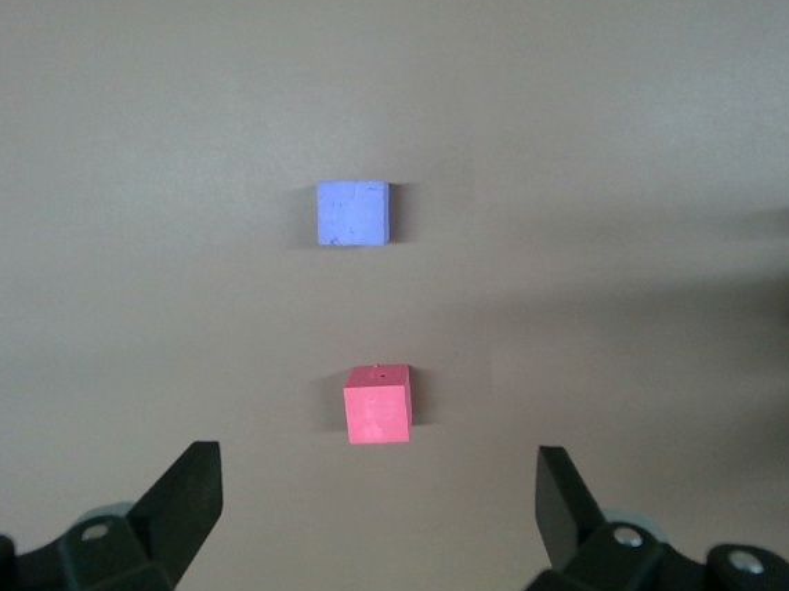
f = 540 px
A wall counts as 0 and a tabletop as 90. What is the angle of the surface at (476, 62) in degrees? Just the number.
90
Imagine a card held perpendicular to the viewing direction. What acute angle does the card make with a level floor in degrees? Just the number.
12
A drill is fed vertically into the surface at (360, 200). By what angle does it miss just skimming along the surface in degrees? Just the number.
86
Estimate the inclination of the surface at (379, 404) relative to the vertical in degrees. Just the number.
89
